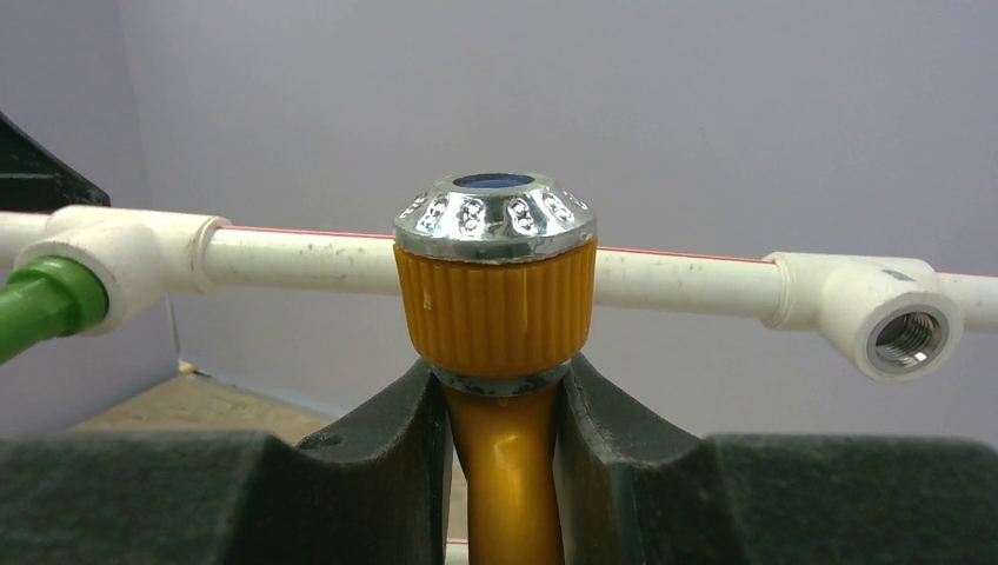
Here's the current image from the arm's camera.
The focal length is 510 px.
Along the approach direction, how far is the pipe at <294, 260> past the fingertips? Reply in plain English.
5.3 centimetres in the pointing direction.
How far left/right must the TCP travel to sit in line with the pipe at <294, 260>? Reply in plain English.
8.2 centimetres left to line up with the pipe at <294, 260>.
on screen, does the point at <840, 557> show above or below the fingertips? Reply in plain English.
In the camera image, the point at <840, 557> is below the fingertips.
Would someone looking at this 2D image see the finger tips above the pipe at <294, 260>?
No.
